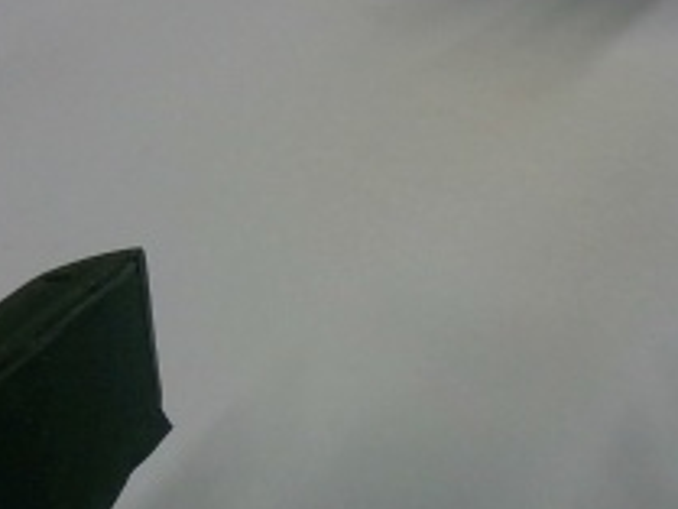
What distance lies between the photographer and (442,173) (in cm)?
24.9

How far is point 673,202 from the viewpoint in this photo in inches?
8.93

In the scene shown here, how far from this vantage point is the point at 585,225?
8.76 inches

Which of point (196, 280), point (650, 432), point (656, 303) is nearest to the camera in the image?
point (650, 432)

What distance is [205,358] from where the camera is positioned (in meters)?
0.20

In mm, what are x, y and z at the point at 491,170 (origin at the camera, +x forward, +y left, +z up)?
(247, -55, 30)

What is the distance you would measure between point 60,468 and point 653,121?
252 mm

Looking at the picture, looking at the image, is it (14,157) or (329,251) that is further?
(14,157)

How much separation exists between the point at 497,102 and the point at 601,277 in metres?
0.10

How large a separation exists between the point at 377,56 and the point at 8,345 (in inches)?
10.41

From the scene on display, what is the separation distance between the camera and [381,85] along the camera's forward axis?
29.5 centimetres

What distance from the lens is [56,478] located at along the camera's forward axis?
0.07 metres

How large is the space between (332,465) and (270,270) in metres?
0.07

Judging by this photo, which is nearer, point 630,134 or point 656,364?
point 656,364

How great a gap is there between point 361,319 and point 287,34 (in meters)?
0.18

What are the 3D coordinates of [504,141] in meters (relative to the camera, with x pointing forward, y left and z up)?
(0.260, -0.063, 0.043)

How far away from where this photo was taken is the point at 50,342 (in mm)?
75

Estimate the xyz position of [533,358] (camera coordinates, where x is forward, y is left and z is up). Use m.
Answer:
(0.186, -0.053, -0.028)

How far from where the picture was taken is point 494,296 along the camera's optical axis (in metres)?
0.20

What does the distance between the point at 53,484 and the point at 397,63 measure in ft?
0.86

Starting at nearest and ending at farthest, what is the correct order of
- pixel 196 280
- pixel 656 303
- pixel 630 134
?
pixel 656 303, pixel 196 280, pixel 630 134

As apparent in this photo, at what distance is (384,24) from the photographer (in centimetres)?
33.6

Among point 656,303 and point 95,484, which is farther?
point 656,303
